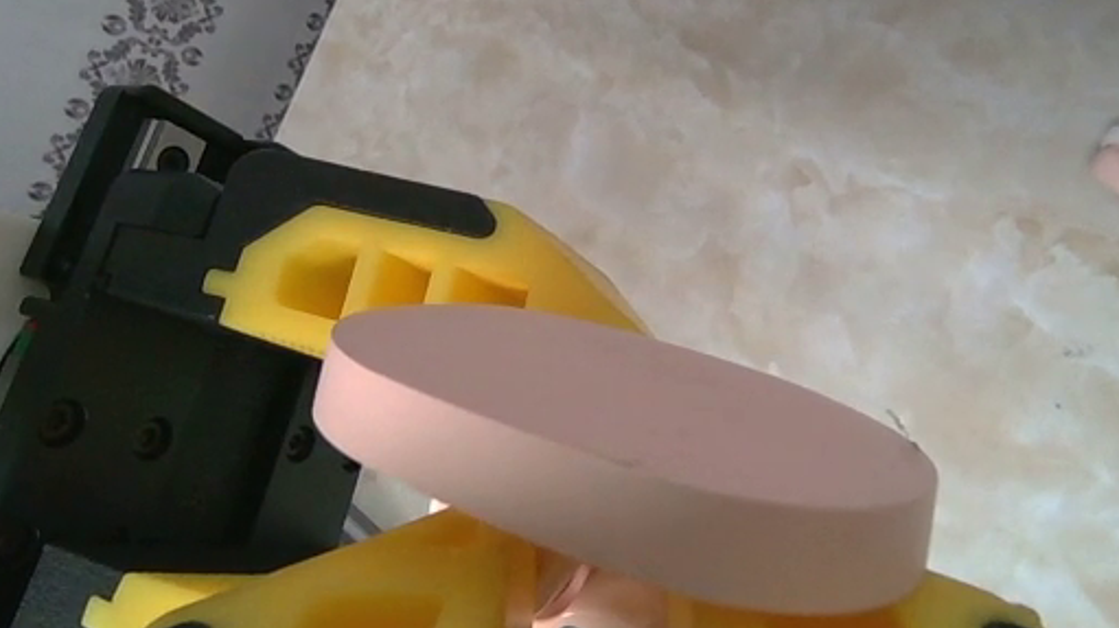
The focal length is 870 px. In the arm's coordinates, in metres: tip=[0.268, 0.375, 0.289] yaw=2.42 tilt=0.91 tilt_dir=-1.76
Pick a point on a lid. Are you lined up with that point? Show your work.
Lid: pixel (616, 438)
Where the gripper would land if it went straight down: (1005, 484)
Error right in the image ≈ 0.019 m, after correcting for the viewing angle (in raw pixels, the point is left of the landing spot)
Error up in the image ≈ 0.009 m
Image right, in the arm's axes = (cos(yaw), sin(yaw)) = (cos(2.42), sin(2.42)) = (-0.751, 0.661)
Image up, in the arm's axes = (-sin(yaw), cos(yaw)) = (-0.661, -0.751)
Move = error right × image right + error up × image up = 0.019 × (-0.751, 0.661) + 0.009 × (-0.661, -0.751) = (-0.020, 0.006) m
Target = tip + move = (0.268, 0.375) + (-0.020, 0.006) = (0.248, 0.381) m
Length of the move = √((-0.020)² + 0.006²) = 0.021 m
Lined up (within 0.02 m)? 0.021 ≥ 0.02, so no
